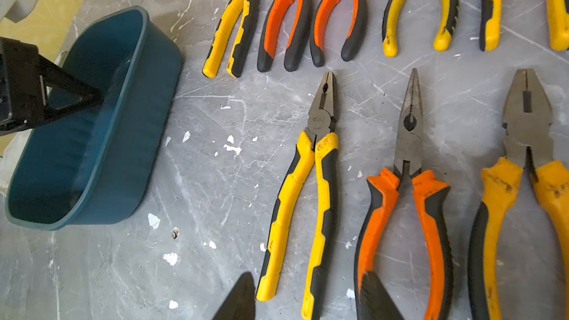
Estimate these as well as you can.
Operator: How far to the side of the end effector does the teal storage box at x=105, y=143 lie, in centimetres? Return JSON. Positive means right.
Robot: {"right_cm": -19.0}
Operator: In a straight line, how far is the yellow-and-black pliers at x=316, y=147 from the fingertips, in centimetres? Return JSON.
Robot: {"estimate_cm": 13.4}
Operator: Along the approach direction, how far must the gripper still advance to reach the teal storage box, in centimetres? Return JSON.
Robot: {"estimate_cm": 16.7}
